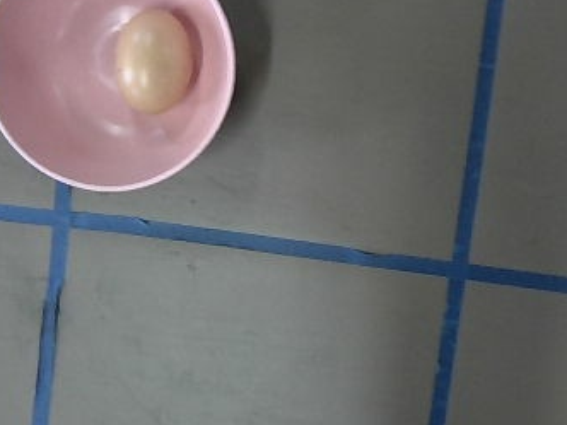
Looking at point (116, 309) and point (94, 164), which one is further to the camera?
point (116, 309)

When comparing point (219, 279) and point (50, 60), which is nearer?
point (50, 60)

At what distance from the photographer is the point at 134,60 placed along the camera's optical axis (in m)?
0.44

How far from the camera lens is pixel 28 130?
0.43m

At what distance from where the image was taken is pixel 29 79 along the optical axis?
17.37 inches

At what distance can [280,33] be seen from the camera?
45.9 centimetres

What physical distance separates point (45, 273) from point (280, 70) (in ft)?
0.62

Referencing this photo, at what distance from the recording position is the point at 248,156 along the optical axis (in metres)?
0.47

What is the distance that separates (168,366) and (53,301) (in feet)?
0.26

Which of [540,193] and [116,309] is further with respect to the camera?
[116,309]

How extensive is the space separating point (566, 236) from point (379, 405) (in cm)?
15.0

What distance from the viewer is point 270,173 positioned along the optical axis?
470 millimetres

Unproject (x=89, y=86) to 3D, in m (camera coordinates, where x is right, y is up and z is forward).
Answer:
(-0.112, 0.073, 0.460)

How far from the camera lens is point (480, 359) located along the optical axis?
1.552ft

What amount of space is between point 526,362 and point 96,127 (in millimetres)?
289

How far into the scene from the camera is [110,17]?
0.45m

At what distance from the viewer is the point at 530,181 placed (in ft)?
1.50

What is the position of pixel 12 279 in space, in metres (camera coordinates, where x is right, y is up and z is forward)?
(-0.164, -0.040, 0.490)

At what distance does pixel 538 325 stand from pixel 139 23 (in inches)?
11.45

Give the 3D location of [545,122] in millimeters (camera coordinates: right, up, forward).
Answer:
(153, 53, 453)

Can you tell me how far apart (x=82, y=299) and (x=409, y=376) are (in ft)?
0.66
